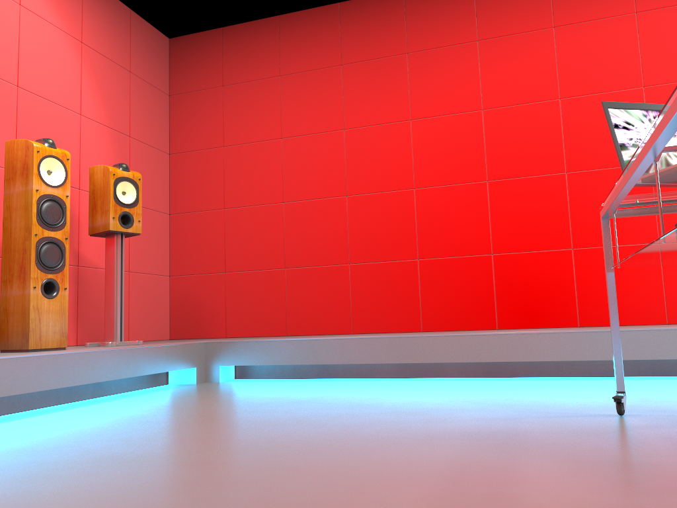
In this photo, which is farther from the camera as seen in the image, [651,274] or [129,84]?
[129,84]

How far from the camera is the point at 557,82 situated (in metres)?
3.90

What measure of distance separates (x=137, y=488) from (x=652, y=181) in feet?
4.95

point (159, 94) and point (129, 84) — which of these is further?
point (159, 94)

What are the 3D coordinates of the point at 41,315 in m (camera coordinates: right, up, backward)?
(-1.40, -0.29, -2.77)

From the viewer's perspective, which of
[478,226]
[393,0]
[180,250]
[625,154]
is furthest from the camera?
[180,250]

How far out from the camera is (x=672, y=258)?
1.62 meters

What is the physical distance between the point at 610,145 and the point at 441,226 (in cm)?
118

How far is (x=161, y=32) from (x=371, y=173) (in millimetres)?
2186

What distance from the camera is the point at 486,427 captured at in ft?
5.83

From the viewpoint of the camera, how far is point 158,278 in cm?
453

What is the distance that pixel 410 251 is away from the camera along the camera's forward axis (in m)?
4.09

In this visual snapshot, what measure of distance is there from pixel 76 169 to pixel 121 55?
1054 millimetres

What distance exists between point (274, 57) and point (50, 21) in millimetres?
1594

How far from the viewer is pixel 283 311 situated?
4.34 meters

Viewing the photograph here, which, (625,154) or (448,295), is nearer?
(625,154)

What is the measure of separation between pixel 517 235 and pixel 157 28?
10.8 feet

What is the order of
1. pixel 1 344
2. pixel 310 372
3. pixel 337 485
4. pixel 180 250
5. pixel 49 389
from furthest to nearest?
pixel 180 250 → pixel 310 372 → pixel 1 344 → pixel 49 389 → pixel 337 485

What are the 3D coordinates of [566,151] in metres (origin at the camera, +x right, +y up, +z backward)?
(1.49, 0.67, -3.83)

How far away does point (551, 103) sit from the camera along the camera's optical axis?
3894mm

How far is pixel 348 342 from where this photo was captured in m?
3.33

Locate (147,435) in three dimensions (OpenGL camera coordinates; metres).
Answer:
(-0.60, -0.57, -1.85)

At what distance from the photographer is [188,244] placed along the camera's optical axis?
15.3ft
